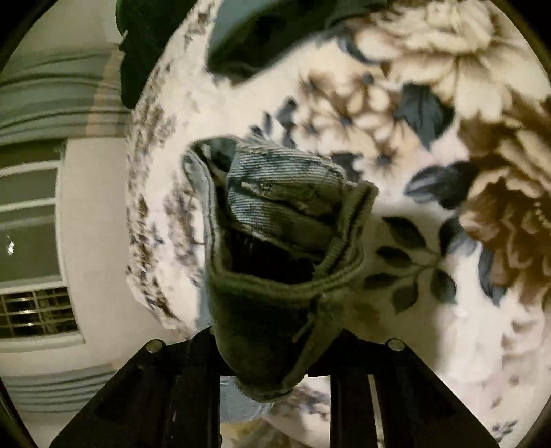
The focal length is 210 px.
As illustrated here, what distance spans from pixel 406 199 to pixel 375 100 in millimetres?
83

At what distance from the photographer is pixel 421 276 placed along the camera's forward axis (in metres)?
0.119

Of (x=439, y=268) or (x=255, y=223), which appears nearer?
(x=255, y=223)

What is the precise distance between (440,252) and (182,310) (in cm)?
54.8

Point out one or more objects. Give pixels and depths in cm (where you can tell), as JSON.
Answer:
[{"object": "pants", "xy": [275, 241]}, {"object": "floral bedspread", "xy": [429, 138], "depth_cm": 10.5}]

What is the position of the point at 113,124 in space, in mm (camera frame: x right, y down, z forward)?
(-1090, -736, 996)

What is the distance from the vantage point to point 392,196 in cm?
13.3

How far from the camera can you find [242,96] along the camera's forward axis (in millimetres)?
239

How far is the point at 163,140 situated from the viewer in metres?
0.472

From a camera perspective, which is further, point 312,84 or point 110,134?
point 110,134

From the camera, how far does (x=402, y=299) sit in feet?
0.427

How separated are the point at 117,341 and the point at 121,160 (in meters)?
1.229

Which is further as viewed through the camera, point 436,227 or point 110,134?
point 110,134

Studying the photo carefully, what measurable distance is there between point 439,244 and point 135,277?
3.885 ft

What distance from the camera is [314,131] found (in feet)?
0.582

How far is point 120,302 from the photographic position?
1052 mm

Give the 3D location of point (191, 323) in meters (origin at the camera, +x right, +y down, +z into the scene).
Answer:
(-0.200, 0.224, 0.462)

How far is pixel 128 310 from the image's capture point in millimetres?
1083
